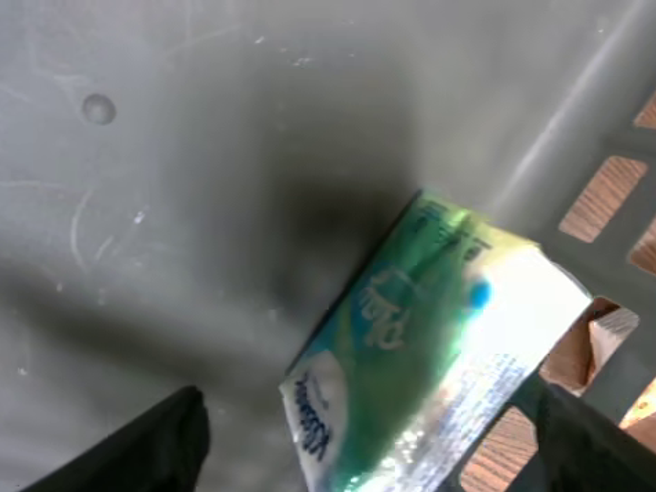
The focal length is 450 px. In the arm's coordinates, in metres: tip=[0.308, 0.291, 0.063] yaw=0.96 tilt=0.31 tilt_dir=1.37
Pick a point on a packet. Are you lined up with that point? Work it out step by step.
Packet: at (457, 310)
Spot straight below the gripper: (369, 408)
Error right in the image ≈ 0.018 m
Error up in the image ≈ 0.022 m
Image right, in the arm's axes = (cos(yaw), sin(yaw)) = (cos(0.96), sin(0.96)) = (0.574, 0.819)
Image up, in the arm's axes = (-sin(yaw), cos(yaw)) = (-0.819, 0.574)
Move = error right · image right + error up · image up = 0.018 · (0.574, 0.819) + 0.022 · (-0.819, 0.574) = (-0.008, 0.027) m
New position = tip + move = (0.308, 0.291) + (-0.008, 0.027) = (0.300, 0.318) m
Distance to move = √((-0.008)² + 0.027²) = 0.028 m
Lined up (within 0.02 m)? 0.028 ≥ 0.02, so no
